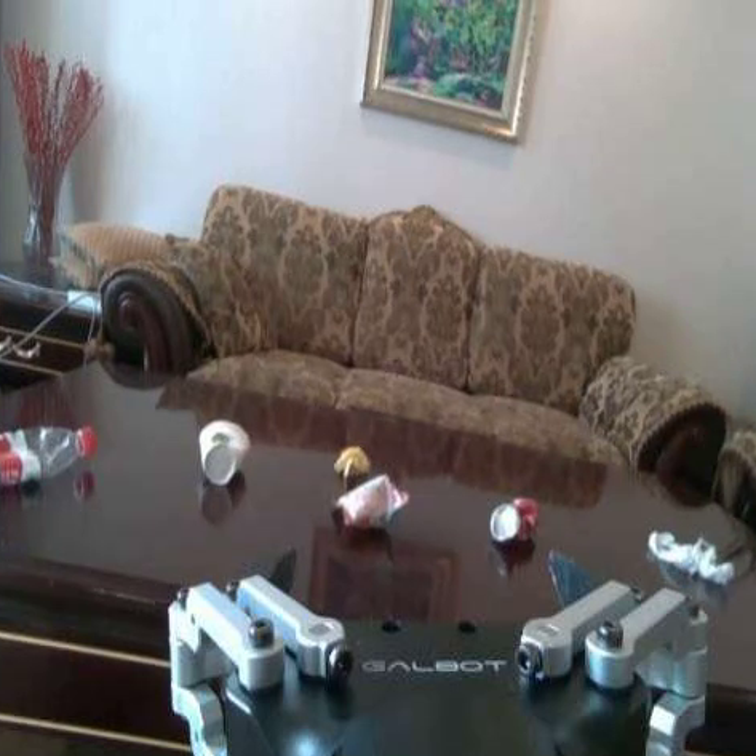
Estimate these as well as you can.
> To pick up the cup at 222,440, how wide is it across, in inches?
Just about 3.1 inches.
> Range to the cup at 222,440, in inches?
Roughly 36.2 inches.
